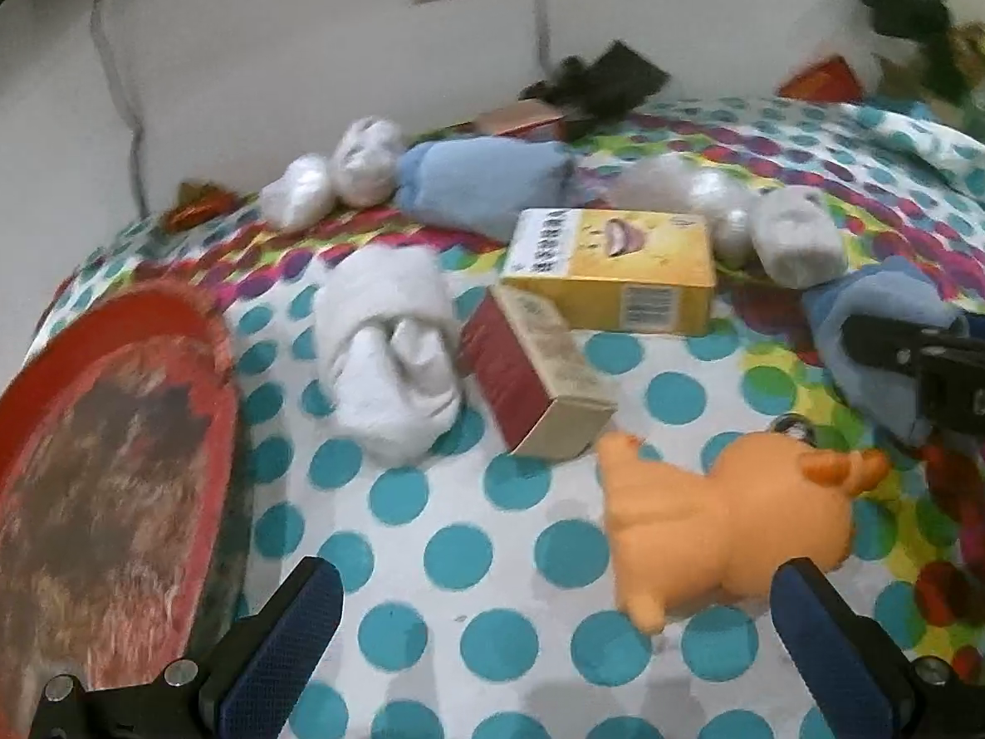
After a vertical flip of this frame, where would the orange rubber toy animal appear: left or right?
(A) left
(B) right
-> B
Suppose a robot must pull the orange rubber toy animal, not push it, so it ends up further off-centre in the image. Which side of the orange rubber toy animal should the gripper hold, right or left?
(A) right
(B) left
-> A
